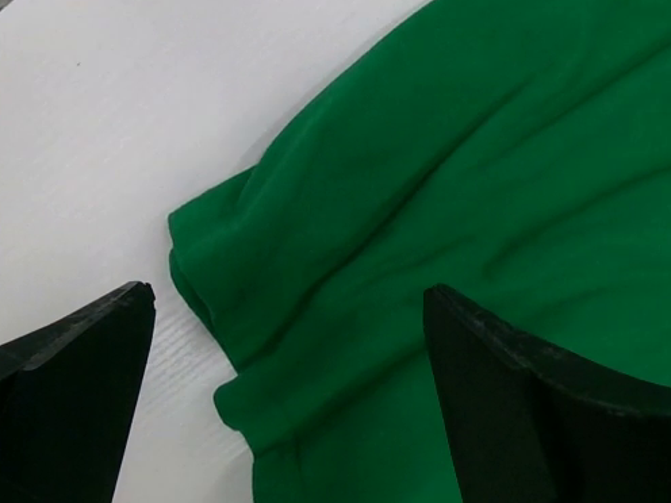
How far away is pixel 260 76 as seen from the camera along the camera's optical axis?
0.205 m

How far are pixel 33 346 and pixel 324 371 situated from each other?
5.14 inches

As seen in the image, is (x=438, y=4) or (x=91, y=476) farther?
(x=438, y=4)

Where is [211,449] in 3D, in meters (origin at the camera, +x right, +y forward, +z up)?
(-0.051, 0.216, -0.081)

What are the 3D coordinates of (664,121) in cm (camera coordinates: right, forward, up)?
(12.8, 20.8, 5.1)

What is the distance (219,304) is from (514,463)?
0.127 metres

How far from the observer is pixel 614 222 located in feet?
0.674

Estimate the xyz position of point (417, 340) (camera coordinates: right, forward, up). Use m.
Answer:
(0.032, 0.211, -0.035)

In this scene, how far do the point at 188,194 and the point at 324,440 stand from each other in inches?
4.35

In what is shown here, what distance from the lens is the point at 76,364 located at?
0.100m

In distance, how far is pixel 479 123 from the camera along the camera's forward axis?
20.5cm

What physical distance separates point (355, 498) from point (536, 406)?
144 mm

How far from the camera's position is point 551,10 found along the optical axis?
0.202m

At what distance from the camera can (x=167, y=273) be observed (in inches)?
8.24

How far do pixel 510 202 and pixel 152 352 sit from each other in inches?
6.03

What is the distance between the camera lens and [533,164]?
20.5 centimetres

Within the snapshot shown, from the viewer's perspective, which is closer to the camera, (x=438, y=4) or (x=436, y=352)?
(x=436, y=352)

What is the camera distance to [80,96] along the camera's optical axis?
0.202 meters

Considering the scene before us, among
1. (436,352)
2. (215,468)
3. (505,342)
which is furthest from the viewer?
(215,468)

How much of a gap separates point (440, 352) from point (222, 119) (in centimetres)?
12.7

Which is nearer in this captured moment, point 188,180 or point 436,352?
point 436,352

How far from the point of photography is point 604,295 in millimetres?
211

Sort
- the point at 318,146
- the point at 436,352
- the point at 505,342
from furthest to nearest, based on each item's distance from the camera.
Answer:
the point at 318,146
the point at 436,352
the point at 505,342
